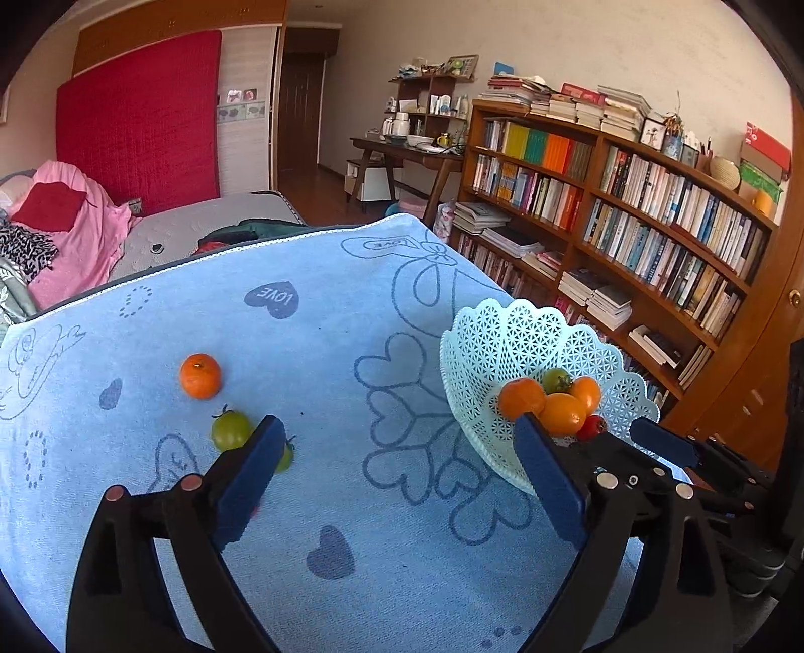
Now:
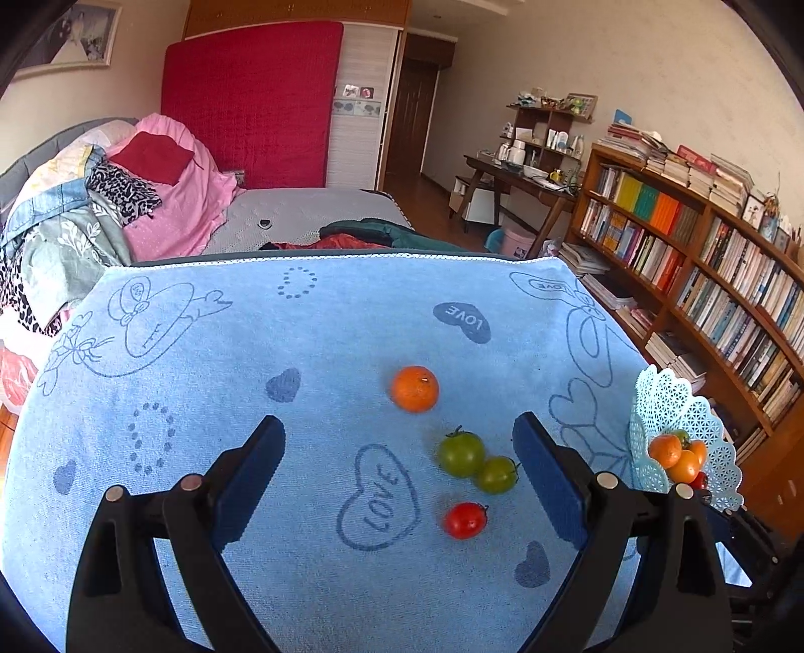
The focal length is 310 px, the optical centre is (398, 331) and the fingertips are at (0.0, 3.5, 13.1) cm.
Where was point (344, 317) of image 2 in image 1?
[163, 323]
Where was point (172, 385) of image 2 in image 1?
[44, 413]
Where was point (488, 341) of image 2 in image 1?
[292, 315]
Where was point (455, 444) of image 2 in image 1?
[220, 424]
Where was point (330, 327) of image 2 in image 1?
[150, 335]
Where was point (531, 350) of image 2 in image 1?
[342, 313]
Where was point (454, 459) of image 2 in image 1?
[221, 440]
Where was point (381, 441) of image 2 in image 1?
[176, 431]
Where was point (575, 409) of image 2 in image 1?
[392, 367]
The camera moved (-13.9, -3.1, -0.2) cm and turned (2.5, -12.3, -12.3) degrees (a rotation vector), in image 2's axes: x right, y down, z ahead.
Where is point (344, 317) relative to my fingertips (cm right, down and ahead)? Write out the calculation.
Match in image 1: (163, 323)
Lens distortion: too large to triangulate
Estimated depth ~ 33.8 cm
Right of the camera = (x - centre x) * depth / focal length = (344 - 398) * 33.8 / 310 = -5.9 cm
Down from the camera = (y - centre y) * depth / focal length = (317 - 331) * 33.8 / 310 = -1.5 cm
From the fingertips = (right, down, depth) - fingertips = (-5.9, -1.5, 33.8) - (0.0, 3.5, 13.1) = (-5.9, -5.0, 20.7) cm
Between the fingers? no
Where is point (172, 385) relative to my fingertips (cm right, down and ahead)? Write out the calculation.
Match in image 1: (44, 413)
Lens distortion: too large to triangulate
Estimated depth ~ 22.2 cm
Right of the camera ~ -20.4 cm
Down from the camera ~ 4.8 cm
From the fingertips = (right, down, depth) - fingertips = (-20.4, 4.8, 22.2) - (0.0, 3.5, 13.1) = (-20.4, 1.3, 9.1) cm
Between the fingers? no
